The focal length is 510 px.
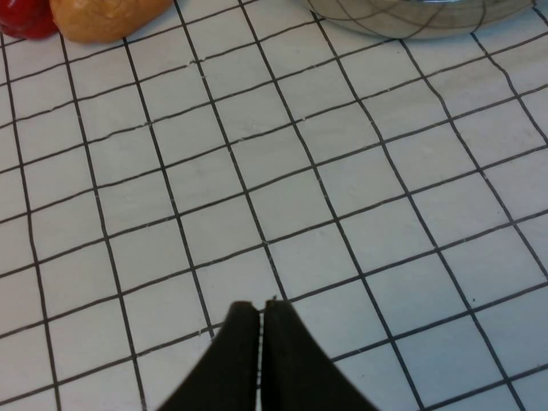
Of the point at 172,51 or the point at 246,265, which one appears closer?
the point at 246,265

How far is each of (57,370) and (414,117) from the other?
0.273 metres

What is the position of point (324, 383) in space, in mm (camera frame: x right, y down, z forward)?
(8, 28, 81)

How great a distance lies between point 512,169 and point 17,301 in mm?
316

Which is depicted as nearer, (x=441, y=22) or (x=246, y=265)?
(x=246, y=265)

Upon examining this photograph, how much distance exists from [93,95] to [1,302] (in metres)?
0.157

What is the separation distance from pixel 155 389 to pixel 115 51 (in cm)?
24.8

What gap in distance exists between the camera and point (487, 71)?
0.359m

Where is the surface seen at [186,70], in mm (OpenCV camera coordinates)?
(-64, -99, 376)

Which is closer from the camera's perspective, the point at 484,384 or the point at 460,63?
the point at 484,384

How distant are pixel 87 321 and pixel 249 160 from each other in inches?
5.63

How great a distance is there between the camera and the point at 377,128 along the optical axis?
34.7 cm

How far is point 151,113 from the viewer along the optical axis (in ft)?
1.189

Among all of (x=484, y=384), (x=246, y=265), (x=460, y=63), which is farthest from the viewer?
(x=460, y=63)

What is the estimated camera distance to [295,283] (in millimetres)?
306

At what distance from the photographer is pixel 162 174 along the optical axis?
0.342 meters

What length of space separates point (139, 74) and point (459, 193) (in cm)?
23.7

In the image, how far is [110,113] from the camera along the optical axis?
364mm

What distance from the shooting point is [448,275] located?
30.4 centimetres

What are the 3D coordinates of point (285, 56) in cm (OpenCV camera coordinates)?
(0.8, -10.8, 37.5)

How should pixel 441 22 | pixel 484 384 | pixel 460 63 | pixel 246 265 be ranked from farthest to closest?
pixel 460 63, pixel 441 22, pixel 246 265, pixel 484 384

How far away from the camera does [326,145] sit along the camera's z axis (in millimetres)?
344

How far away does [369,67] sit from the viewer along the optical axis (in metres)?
0.367
